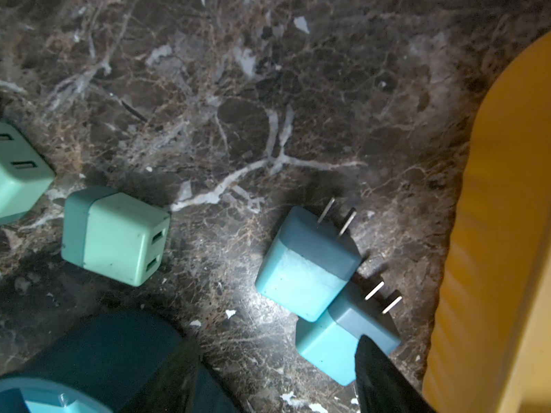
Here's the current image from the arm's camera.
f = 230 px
From where the camera stands, is the surface at (46, 225) or the surface at (300, 168) closer?
Answer:
the surface at (300, 168)
Range to the surface at (435, 17)?
Answer:
4 inches
Q: distance between the surface at (184, 367) and the surface at (435, 17)?
Answer:
7 inches
Guess how far the surface at (318, 66) is from the lens.
Answer:
5 inches
Judge whether the surface at (261, 161) lies more than 9.8 inches away from the camera. Return a boolean.
Answer:
false
